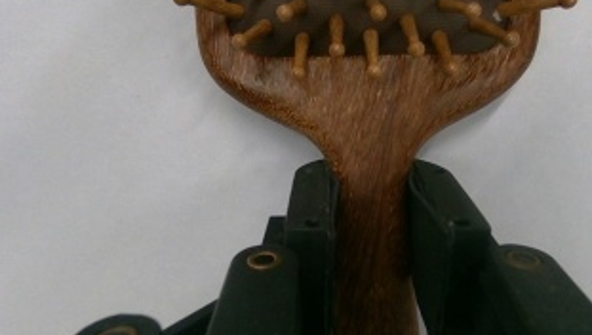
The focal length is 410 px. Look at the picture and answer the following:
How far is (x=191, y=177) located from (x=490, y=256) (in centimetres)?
7.9

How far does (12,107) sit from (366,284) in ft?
0.356

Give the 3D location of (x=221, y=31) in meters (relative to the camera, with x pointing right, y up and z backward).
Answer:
(-0.015, 0.028, -0.087)

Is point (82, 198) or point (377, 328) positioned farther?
point (82, 198)

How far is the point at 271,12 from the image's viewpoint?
3.31 inches

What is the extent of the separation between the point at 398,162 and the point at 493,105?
4.2 centimetres

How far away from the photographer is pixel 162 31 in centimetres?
11.7

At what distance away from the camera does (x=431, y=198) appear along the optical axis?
0.248 ft

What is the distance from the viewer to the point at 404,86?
0.274 ft

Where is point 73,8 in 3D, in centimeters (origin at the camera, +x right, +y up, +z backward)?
(-6.2, 4.4, -12.0)

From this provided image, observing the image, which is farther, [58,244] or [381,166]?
[58,244]

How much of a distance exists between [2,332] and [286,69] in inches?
4.20

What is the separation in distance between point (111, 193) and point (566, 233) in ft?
0.404

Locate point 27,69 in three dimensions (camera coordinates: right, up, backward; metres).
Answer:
(-0.074, 0.027, -0.121)

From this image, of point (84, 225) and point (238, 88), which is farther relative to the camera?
point (84, 225)

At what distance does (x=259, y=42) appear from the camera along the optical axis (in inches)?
3.37

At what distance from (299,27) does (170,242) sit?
2.64 inches

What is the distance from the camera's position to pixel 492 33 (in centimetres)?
7.9

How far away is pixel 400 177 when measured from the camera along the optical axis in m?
0.085

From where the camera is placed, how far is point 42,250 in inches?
4.65

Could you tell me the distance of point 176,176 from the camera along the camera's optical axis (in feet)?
0.378
